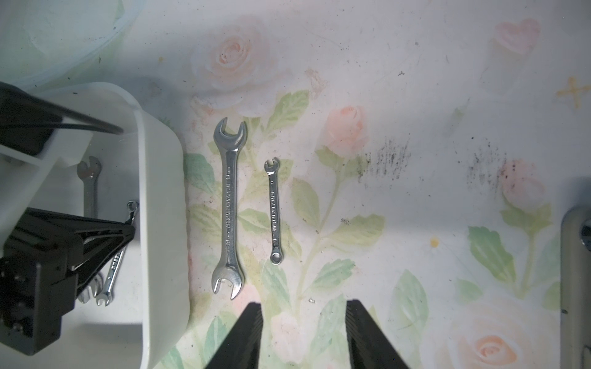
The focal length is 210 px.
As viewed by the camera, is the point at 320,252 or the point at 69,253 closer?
the point at 69,253

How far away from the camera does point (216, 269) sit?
0.694 ft

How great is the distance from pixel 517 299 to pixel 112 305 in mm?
396

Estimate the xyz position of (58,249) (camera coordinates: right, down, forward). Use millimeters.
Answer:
(-154, 36, 134)

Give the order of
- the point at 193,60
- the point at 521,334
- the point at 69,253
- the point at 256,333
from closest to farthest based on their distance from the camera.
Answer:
the point at 256,333
the point at 69,253
the point at 521,334
the point at 193,60

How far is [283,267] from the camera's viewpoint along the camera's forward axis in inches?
8.16

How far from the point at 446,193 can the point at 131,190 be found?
329 mm

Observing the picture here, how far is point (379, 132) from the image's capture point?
0.673ft

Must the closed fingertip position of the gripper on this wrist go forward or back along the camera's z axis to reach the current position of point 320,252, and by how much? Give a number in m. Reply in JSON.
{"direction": "forward", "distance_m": 0.108}

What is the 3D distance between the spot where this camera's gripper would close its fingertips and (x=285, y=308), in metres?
0.124

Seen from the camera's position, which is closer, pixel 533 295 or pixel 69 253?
pixel 69 253

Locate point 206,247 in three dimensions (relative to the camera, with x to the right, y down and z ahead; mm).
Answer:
(-96, 58, 220)

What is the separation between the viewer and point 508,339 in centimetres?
17.6

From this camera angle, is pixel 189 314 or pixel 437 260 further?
pixel 189 314

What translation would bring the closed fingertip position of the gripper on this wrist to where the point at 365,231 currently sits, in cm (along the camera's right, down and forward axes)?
(6.5, -1.3, 10.4)

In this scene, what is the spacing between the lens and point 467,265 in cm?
18.5

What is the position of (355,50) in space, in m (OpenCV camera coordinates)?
(0.061, -0.135, 0.215)

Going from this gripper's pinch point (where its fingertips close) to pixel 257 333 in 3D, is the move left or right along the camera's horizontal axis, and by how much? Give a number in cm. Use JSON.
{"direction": "left", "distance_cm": 1.8}

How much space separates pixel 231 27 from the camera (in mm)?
238

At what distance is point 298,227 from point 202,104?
16.8cm

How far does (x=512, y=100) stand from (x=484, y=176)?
72 millimetres

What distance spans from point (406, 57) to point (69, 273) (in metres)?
0.328

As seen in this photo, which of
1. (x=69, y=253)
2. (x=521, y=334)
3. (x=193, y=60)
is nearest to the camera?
(x=69, y=253)

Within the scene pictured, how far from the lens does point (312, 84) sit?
0.219 metres

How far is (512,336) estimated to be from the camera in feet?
0.576

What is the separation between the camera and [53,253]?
130mm

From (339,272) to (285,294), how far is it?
2.21 inches
